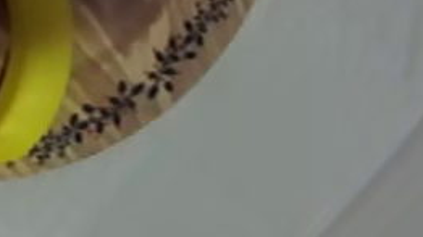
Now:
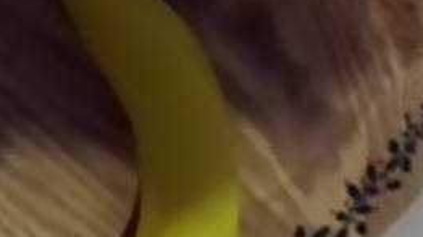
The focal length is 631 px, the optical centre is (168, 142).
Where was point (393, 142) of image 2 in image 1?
[188, 23]
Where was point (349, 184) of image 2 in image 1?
[156, 52]
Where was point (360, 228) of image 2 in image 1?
[168, 86]
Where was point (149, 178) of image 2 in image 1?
[15, 35]
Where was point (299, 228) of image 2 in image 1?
[121, 82]
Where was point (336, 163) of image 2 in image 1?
[146, 36]
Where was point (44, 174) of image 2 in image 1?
out of view
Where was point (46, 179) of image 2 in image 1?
out of view
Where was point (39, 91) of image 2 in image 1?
out of view
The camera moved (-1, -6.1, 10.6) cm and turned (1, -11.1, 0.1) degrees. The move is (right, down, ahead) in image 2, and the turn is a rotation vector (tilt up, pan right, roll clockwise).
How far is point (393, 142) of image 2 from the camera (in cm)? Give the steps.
Same point in image 1: (188, 23)
Lens distortion: too large to triangulate
Estimated depth ≈ 23.6 cm
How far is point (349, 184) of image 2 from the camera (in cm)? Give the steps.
Same point in image 1: (156, 52)
Lens distortion: too large to triangulate
Estimated depth ≈ 24.1 cm
